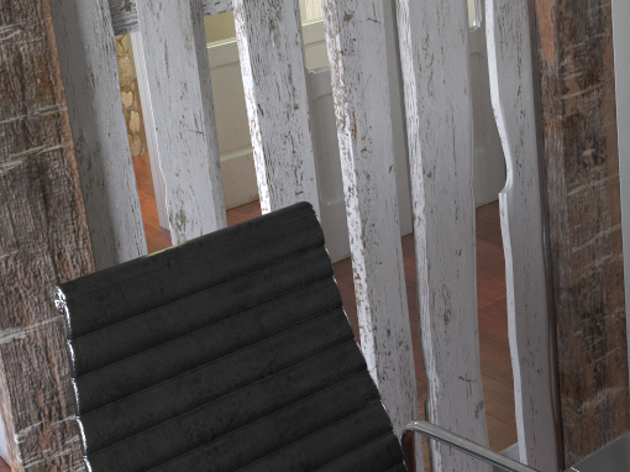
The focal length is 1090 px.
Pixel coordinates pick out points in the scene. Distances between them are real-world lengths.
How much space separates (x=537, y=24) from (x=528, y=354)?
0.75 m

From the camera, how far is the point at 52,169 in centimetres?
171

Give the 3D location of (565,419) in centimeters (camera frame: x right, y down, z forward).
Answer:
(59, 43, 267)

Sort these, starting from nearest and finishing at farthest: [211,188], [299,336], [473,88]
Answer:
[299,336] < [211,188] < [473,88]

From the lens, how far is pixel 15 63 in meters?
1.63

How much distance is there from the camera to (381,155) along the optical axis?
2.15m

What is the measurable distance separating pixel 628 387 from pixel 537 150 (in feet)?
2.22

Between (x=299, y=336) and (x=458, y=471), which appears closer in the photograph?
(x=299, y=336)

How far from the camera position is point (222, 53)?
4614 mm

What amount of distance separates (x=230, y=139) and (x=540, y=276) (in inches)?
97.0

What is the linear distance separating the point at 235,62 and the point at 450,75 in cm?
257

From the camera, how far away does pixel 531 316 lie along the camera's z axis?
2519mm

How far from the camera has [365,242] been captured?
2.18m

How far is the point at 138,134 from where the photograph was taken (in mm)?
5759

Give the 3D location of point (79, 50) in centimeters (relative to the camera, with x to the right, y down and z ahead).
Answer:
(-38, -30, 173)

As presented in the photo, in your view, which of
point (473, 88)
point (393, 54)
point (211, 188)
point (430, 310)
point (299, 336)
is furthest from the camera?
point (473, 88)

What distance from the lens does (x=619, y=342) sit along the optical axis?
2.66 meters

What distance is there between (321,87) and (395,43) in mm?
387

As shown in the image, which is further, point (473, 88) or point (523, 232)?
point (473, 88)

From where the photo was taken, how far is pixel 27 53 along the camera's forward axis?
1637 mm

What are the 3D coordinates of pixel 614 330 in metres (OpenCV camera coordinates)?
(0.71, 0.22, 2.64)

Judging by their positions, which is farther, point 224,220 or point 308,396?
point 224,220

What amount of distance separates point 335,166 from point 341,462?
243 centimetres
